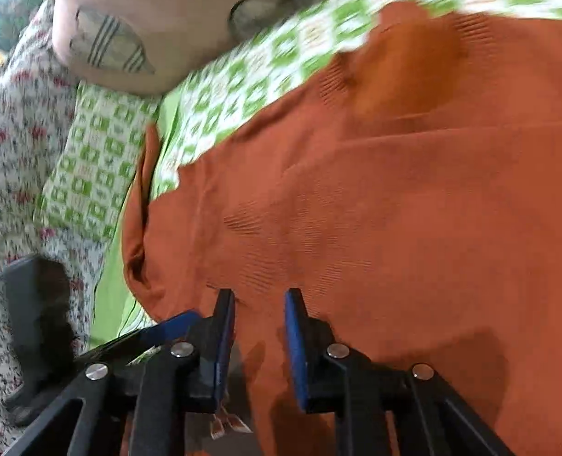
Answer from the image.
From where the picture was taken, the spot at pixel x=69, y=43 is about 34.5 cm away.
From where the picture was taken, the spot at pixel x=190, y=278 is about 26.7 cm away.
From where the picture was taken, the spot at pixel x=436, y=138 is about 13.5 cm away.
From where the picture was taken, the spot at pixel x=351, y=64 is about 18.7 cm away.
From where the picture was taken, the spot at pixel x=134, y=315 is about 35.7 cm away.
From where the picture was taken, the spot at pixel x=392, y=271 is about 14.0 cm away.
